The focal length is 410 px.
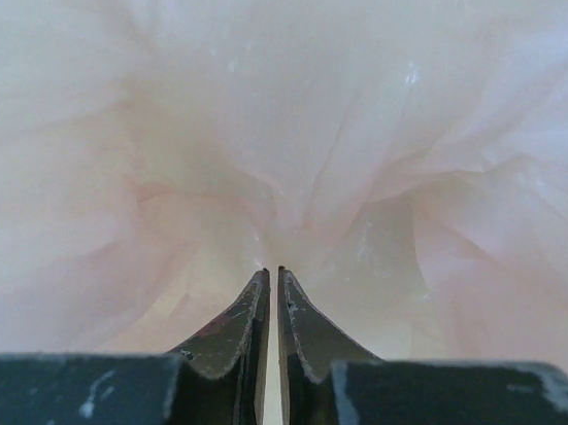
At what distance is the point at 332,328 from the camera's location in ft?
0.30

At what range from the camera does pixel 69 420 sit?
0.098 ft

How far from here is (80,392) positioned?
0.03m

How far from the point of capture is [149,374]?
0.03m

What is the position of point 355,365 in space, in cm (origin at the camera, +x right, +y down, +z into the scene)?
(0.6, 1.3, 3.4)

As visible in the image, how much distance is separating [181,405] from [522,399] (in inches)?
1.14

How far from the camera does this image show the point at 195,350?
77 mm

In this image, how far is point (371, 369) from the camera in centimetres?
3.3

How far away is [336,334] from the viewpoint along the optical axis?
0.287 feet

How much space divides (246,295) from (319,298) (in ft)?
0.37

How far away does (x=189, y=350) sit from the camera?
7.8 centimetres

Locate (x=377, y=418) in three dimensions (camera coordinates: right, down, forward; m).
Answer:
(0.007, 0.016, 0.030)

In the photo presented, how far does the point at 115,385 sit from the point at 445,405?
0.086 ft

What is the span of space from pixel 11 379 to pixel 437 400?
3.4cm

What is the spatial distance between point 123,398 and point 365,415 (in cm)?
1.9

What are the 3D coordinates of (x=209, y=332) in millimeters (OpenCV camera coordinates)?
(-16, 27, 88)

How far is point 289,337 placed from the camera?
3.62 inches
